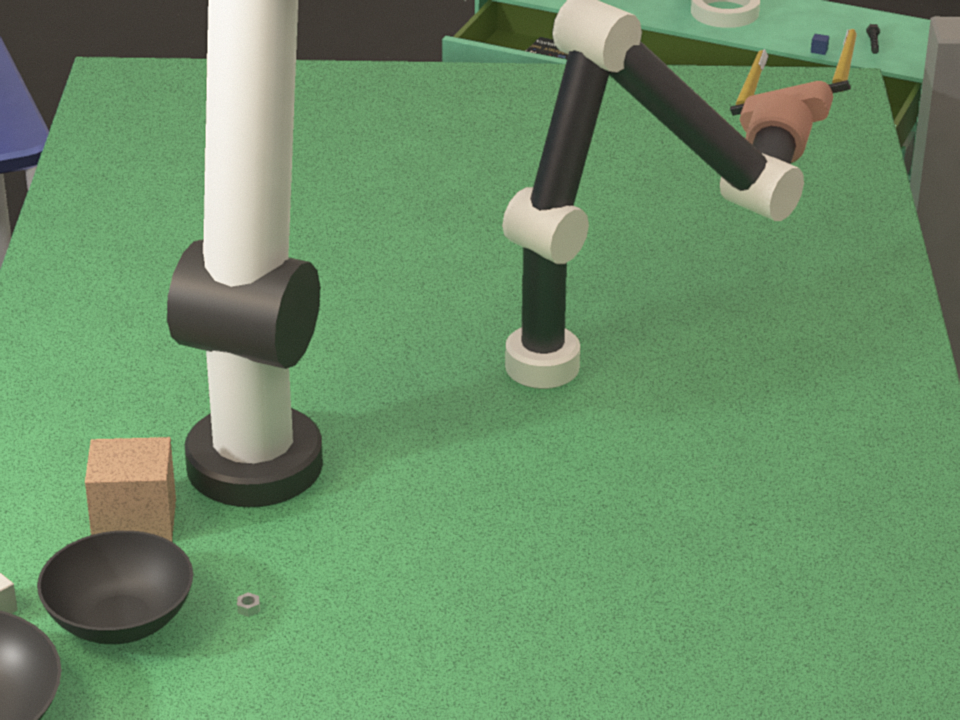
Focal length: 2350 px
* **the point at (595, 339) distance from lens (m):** 2.5
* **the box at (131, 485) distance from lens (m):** 2.1
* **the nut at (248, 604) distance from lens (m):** 2.1
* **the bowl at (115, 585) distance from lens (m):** 2.1
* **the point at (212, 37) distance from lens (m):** 2.0
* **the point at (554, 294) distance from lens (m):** 2.3
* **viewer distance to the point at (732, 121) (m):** 2.9
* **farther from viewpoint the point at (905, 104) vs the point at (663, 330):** point at (905, 104)
